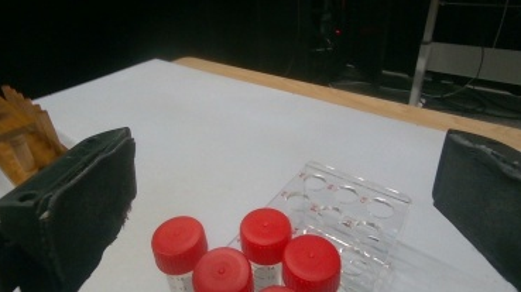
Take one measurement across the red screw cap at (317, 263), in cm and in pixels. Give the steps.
True span ≈ 2.0 cm
Edges: (283, 263), (340, 263)
Span in the image = 340 - 283 = 57 px
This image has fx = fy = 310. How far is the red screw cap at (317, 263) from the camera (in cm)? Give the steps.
Depth = focal length × true span / span in the image = 310 × 2.0 / 57 = 10.9 cm
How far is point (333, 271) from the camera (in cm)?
10.3
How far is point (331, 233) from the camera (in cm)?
18.8
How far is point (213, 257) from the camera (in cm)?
10.9
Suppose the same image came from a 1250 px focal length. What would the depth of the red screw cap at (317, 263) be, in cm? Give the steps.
Depth = focal length × true span / span in the image = 1250 × 2.0 / 57 = 43.9 cm
